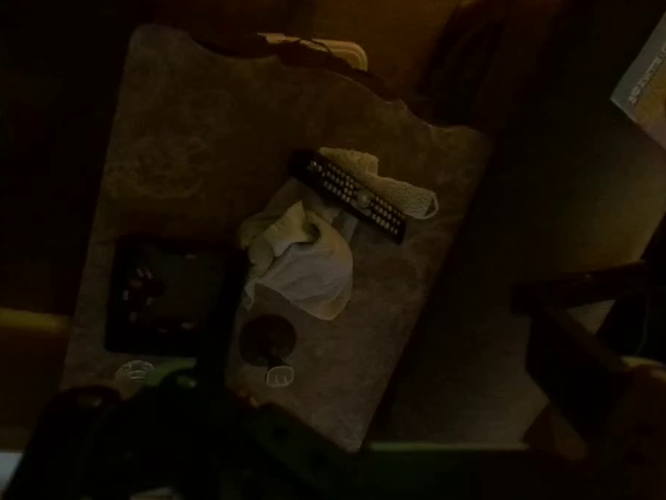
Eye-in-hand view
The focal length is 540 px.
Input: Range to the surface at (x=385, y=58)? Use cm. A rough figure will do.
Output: The depth is 126 cm.
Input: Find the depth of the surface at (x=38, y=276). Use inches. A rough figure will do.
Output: I'd estimate 47 in.
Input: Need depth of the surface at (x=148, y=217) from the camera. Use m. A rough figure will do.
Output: It's about 0.71 m away.
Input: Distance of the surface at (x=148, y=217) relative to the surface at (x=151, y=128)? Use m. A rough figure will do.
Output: Around 0.12 m, point to point.
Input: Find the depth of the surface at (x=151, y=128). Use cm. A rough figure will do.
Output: 66 cm or so.
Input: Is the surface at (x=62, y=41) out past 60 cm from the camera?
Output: yes
